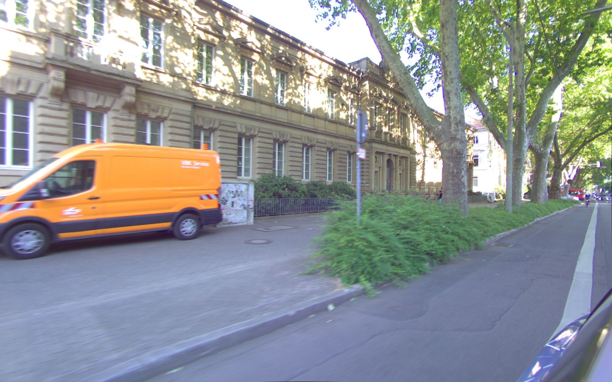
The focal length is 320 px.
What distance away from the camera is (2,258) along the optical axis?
20.0 ft

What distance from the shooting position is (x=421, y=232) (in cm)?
647

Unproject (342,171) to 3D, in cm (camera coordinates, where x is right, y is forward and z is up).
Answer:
(299, 2349, 117)

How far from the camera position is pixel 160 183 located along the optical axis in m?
7.99

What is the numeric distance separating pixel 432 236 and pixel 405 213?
0.74m

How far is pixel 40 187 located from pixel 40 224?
28.3 inches

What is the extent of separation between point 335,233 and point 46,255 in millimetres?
5942

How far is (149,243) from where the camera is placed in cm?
790

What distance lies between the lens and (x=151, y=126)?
1599 cm

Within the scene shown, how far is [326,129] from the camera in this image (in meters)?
22.1

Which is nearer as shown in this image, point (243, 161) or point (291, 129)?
point (243, 161)

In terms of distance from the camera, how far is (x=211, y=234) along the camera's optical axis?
9324 mm

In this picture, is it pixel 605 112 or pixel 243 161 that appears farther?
pixel 605 112

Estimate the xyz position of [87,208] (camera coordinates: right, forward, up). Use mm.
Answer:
(-4674, 6912, -439)

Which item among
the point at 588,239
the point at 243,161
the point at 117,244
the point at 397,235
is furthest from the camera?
the point at 243,161

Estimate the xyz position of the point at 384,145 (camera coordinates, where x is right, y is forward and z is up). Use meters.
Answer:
(6.88, 26.34, 3.35)

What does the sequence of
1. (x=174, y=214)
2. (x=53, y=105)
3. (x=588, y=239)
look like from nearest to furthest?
(x=174, y=214), (x=588, y=239), (x=53, y=105)

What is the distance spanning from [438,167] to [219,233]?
112 feet

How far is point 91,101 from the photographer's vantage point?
37.9 ft

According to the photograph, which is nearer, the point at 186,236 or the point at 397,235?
the point at 397,235

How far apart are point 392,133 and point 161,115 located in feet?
65.4

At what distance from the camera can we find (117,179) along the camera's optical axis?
24.0 feet

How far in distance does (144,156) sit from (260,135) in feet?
34.1
